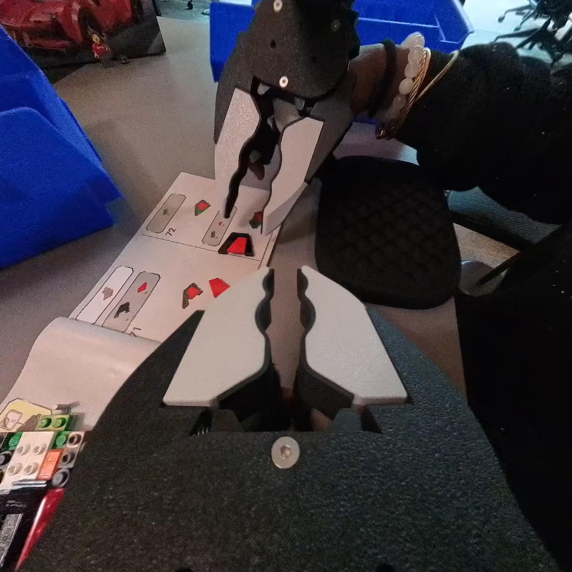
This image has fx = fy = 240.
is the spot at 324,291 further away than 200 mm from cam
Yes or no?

No

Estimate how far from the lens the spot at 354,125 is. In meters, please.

Around 0.340 m.

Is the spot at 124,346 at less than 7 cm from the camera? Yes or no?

No

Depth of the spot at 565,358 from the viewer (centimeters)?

Depth: 13.6 cm.

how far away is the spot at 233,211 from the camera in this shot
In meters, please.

Roughly 0.243 m.

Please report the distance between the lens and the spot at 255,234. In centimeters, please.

Maybe 22.8 cm.

